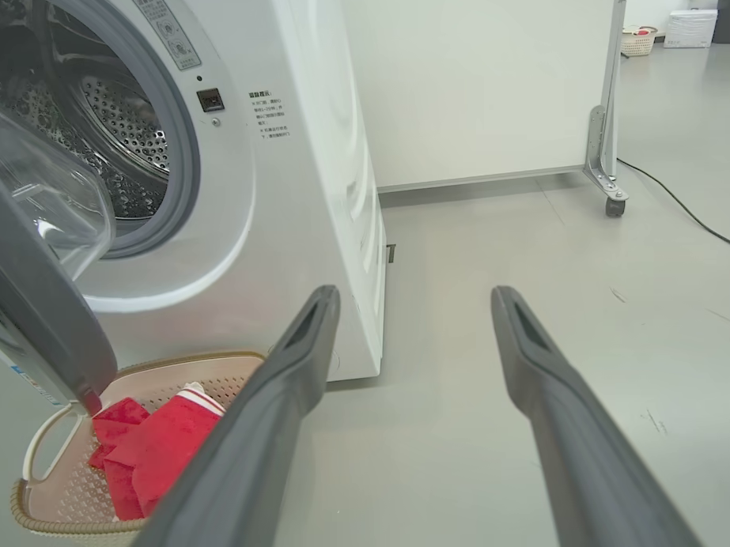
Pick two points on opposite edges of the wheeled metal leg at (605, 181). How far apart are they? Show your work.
Actual size ≈ 24.8 cm
Edge pixels: (589, 119), (614, 215)
Size in the image = √((614 - 589)² + (215 - 119)²) = 99 px
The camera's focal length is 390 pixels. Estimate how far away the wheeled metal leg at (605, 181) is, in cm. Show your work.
Depth = focal length × actual size / size in the image = 390 × 24.8 / 99 = 97.7 cm
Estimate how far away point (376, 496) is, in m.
0.498
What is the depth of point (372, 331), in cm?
59.5
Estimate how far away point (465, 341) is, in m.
0.697
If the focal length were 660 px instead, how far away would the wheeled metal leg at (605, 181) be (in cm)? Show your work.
Depth = focal length × actual size / size in the image = 660 × 24.8 / 99 = 165.3 cm
